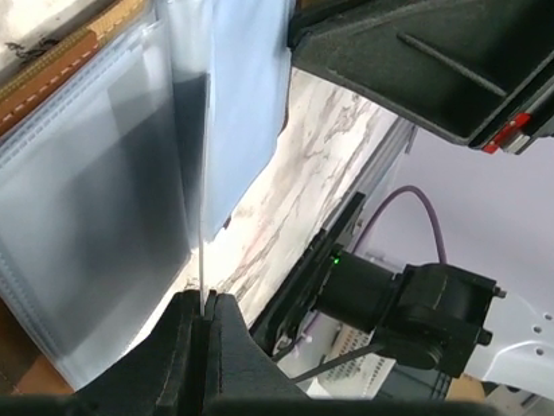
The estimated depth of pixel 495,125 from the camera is 21 cm.
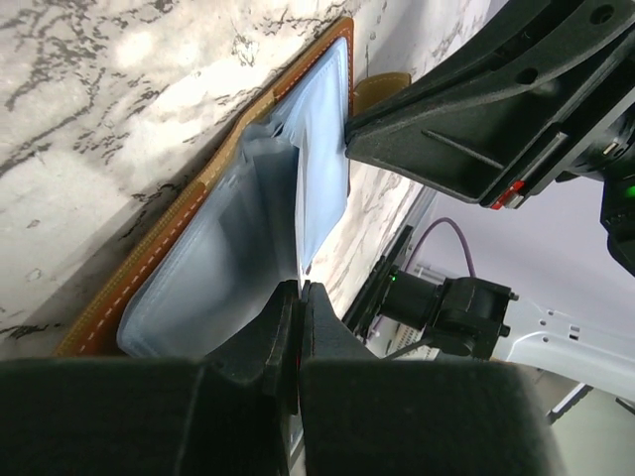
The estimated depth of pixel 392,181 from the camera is 35 cm.
